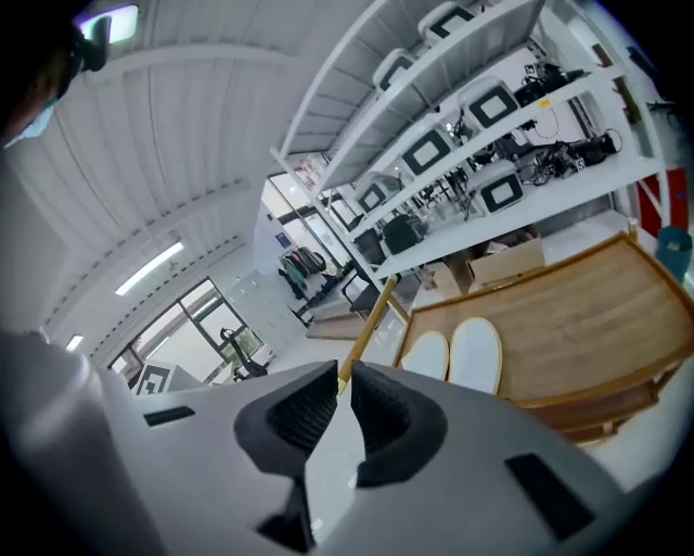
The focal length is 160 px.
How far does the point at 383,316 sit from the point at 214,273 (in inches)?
146.08

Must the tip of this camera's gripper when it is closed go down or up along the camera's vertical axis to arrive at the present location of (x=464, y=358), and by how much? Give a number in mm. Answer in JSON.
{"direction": "down", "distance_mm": 102}

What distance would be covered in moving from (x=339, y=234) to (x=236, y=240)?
11.620 ft

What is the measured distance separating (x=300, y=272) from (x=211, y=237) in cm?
211.7

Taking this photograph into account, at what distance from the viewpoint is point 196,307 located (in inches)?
115.47

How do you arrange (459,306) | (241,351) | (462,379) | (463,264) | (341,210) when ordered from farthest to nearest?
(341,210) → (241,351) → (463,264) → (459,306) → (462,379)

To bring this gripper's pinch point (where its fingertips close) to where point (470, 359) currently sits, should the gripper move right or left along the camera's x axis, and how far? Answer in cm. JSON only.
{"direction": "right", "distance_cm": 25.5}

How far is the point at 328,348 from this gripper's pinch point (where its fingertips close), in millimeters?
2365

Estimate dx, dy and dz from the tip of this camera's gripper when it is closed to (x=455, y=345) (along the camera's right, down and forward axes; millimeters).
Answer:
(252, 87, 207)

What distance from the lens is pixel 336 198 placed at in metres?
5.972

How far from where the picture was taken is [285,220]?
4.747 metres

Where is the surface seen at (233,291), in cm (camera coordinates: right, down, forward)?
(-233.4, 17.4, 302.3)

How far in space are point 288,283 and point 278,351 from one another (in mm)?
1618

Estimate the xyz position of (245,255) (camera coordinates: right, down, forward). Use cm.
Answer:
(-243.9, -66.6, 360.0)

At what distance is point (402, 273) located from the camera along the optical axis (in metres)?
1.689

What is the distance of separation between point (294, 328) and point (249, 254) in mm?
2096

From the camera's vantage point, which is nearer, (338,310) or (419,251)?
(419,251)

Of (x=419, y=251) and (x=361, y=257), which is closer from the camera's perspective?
(x=419, y=251)

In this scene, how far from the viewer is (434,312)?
451 millimetres

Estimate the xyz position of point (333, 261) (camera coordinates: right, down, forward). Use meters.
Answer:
(-0.419, -0.723, 5.361)

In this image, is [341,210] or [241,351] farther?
[341,210]

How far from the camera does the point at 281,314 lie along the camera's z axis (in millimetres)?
3454

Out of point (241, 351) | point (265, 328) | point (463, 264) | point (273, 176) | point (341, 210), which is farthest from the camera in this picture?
point (341, 210)

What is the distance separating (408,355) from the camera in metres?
0.395

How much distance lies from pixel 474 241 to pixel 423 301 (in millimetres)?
762

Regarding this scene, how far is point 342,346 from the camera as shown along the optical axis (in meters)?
2.051

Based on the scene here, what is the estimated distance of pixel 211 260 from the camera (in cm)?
311.2
